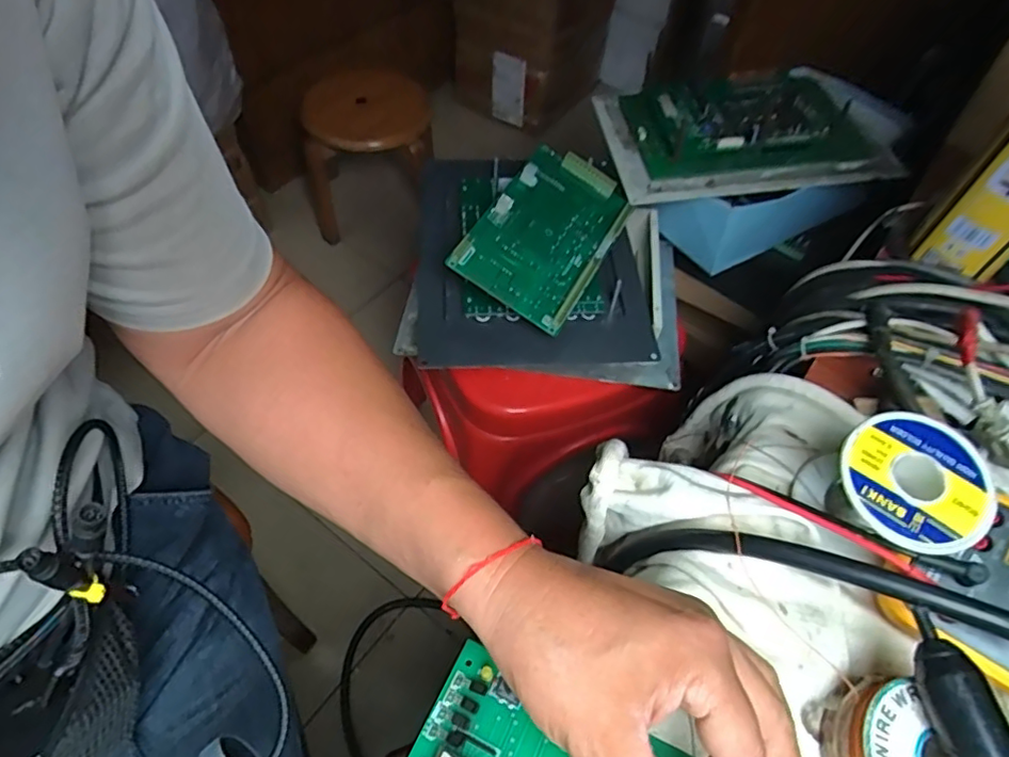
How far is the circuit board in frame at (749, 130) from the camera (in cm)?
70.6
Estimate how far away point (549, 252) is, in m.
0.574
